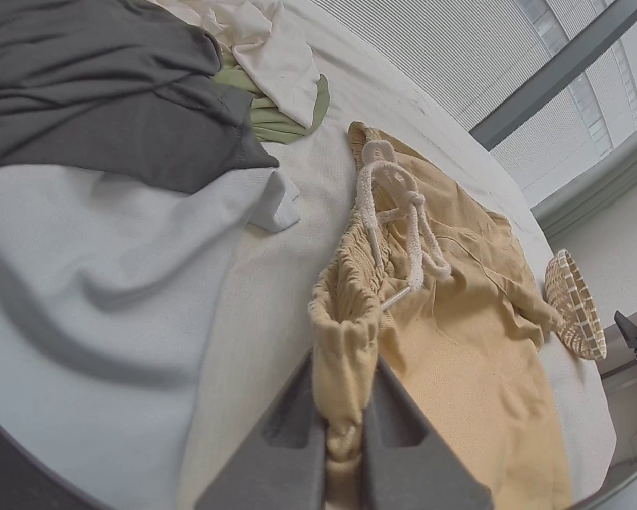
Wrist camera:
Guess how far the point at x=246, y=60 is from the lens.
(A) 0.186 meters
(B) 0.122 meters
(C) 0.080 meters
A
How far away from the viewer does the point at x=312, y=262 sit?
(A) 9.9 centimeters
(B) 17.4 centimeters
B
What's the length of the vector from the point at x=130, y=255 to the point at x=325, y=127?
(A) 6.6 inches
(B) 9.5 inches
B
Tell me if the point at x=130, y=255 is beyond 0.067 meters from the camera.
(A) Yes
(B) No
A
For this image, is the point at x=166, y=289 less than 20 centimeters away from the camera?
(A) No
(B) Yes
B
